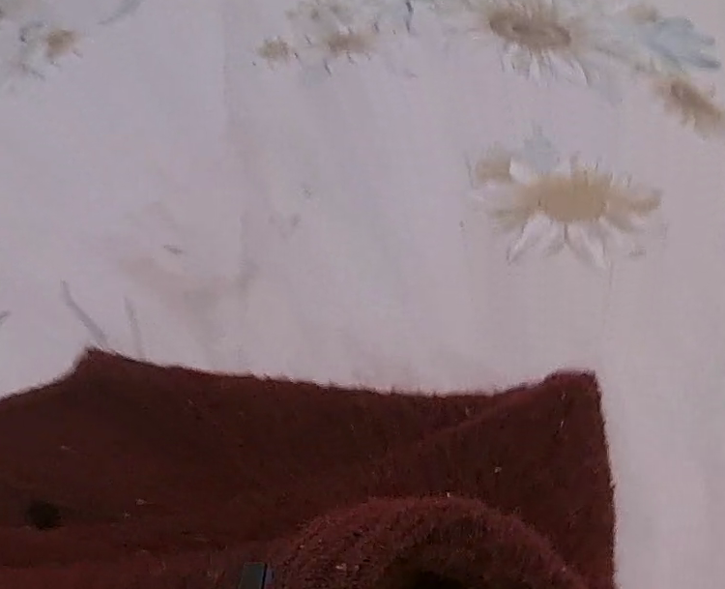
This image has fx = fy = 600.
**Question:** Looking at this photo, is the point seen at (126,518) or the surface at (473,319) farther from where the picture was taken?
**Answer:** surface at (473,319)

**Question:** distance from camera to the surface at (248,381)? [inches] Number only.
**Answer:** 7.8

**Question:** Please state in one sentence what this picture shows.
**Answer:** The picture shows a dark reddish-brown, fuzzy fabric item lying against a pale surface decorated with daisy-like flowers.

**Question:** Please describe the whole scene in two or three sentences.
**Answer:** A dark reddish-brown item with a fuzzy, fabric-like texture fills the lower part of the view, with a rounded fold or roll near the bottom edge. Behind it is a pale, slightly pinkish or lilac surface printed with white and tan daisy-like flowers, mostly towards the top and right. The image is somewhat soft, and a small dark object is partly visible at the bottom edge.

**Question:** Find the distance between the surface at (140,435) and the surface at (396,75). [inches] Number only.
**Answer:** 9.2

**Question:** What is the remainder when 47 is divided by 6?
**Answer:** Five

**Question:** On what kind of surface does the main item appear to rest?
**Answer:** A pale, floral-patterned surface

